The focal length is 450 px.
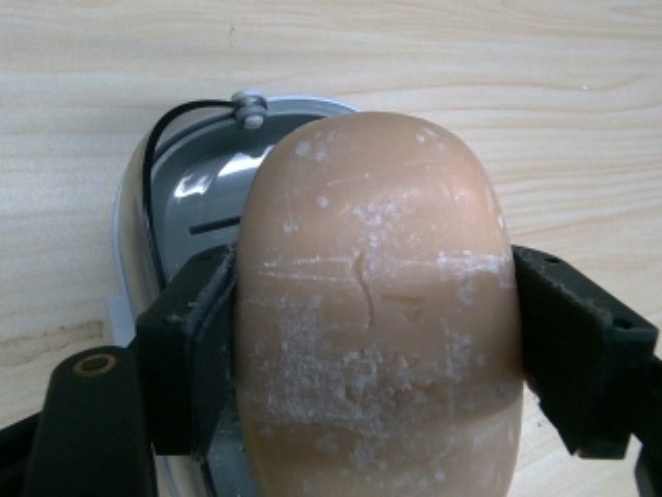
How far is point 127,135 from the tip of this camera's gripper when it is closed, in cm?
10.6

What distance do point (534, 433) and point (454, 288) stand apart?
0.16 metres

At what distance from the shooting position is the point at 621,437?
7.0cm

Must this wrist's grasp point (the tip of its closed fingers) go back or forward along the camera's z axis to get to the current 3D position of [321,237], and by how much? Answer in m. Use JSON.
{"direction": "back", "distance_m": 0.035}

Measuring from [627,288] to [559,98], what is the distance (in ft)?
0.37

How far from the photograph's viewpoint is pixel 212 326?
73 mm

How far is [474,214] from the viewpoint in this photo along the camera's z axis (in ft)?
0.27

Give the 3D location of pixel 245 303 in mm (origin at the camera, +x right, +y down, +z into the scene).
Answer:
(-15, 10, 81)

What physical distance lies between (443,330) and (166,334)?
0.04m

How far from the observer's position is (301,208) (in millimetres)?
80

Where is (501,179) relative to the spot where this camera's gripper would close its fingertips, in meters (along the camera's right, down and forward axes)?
(0.075, -0.042, 0.110)

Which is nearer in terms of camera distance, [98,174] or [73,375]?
[73,375]

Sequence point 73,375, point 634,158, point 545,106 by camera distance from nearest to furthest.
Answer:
point 73,375, point 545,106, point 634,158

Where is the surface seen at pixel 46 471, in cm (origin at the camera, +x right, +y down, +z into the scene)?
(-3.1, 2.4, 4.9)

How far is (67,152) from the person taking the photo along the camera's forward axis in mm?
151

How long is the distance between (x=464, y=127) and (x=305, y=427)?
0.18 m

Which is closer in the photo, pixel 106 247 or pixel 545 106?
pixel 106 247

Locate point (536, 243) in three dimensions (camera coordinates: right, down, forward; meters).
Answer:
(0.103, -0.003, 0.224)

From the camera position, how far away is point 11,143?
14.6 centimetres

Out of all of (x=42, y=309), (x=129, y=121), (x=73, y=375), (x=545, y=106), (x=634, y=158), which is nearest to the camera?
(x=73, y=375)

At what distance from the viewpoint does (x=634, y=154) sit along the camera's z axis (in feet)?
0.89

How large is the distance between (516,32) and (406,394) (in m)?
0.24

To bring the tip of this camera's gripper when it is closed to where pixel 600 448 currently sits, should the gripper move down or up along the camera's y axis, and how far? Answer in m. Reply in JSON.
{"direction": "down", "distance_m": 0.024}

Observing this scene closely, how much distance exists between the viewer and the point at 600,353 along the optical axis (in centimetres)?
6.7

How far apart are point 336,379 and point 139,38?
0.15 meters

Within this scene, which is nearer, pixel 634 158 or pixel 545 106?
pixel 545 106

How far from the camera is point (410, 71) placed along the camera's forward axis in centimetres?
21.3
